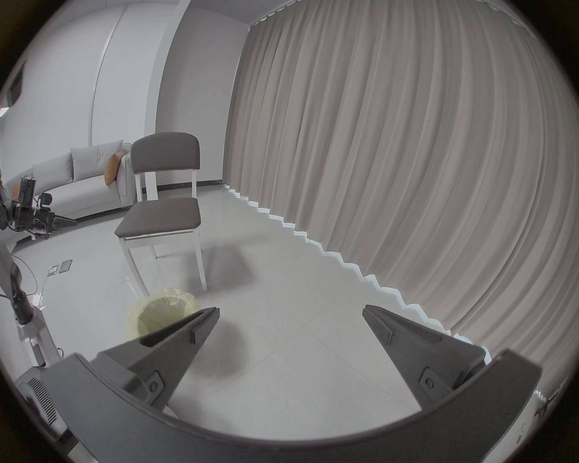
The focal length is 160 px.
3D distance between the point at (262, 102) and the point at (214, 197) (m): 1.396
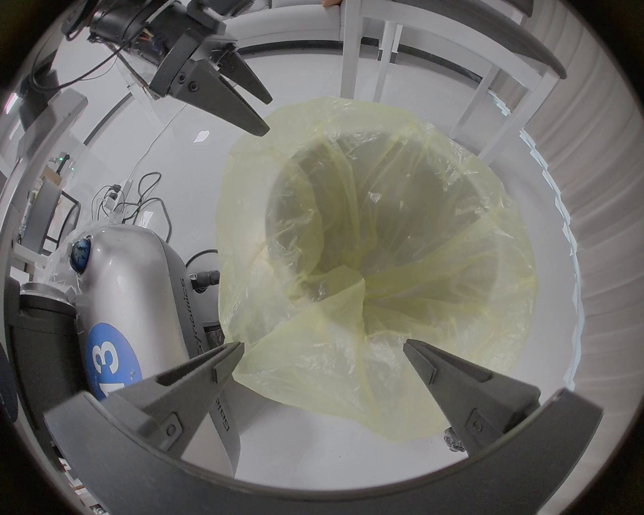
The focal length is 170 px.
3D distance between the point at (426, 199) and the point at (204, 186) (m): 0.554
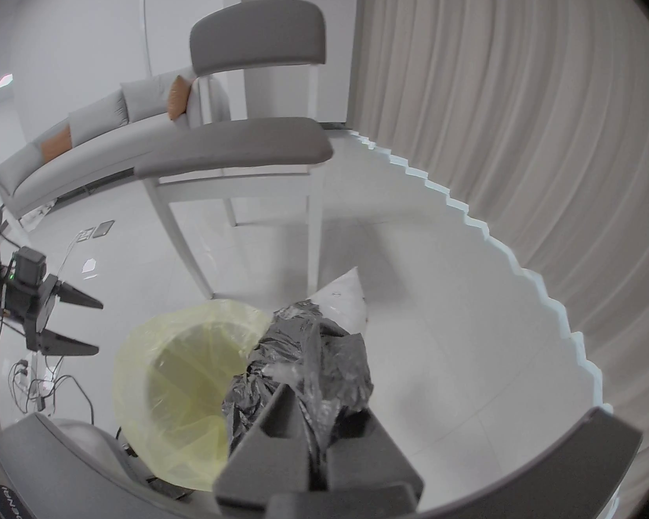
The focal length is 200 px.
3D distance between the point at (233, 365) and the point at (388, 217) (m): 0.876
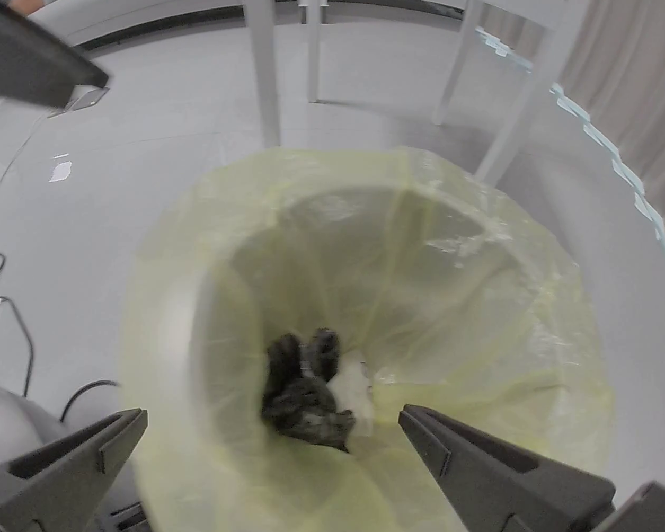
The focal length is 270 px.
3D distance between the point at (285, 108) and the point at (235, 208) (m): 0.632
